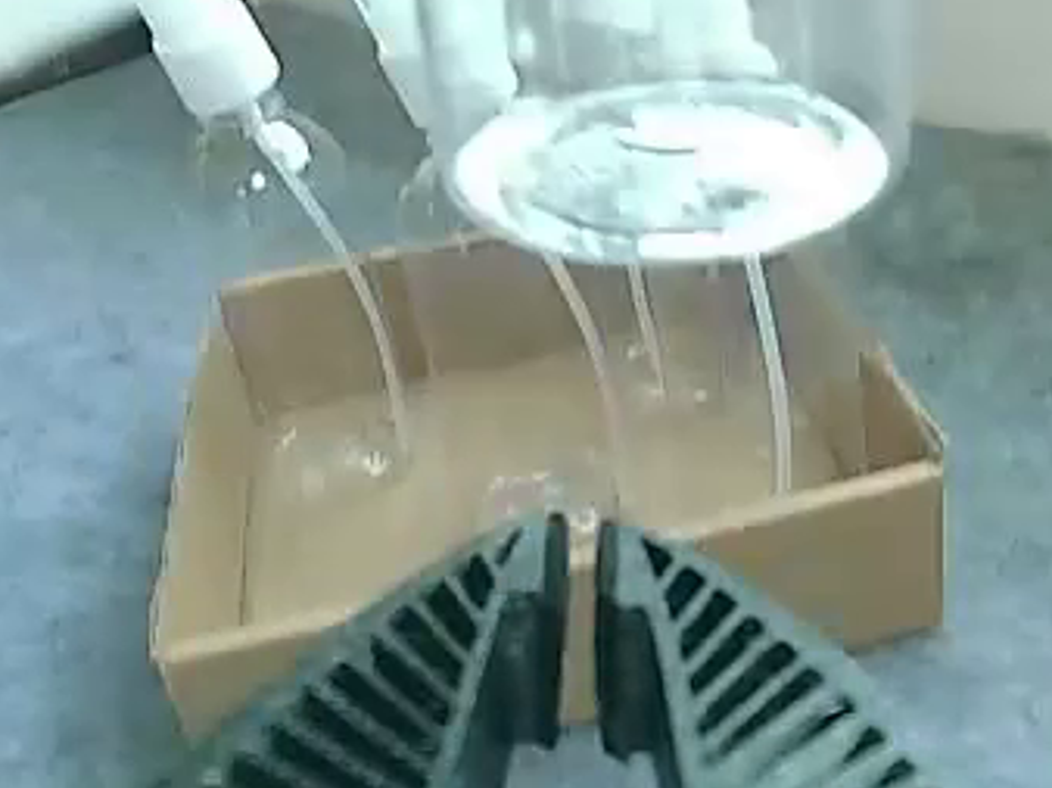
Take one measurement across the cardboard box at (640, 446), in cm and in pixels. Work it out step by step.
True size: about 16.0 cm
Edges: (172, 509), (919, 410)
Size in pixels = sqrt((919 - 172)^2 + (509 - 410)^2) = 754 px
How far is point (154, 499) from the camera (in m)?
0.370
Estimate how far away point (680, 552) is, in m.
0.120
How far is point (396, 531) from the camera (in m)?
0.342
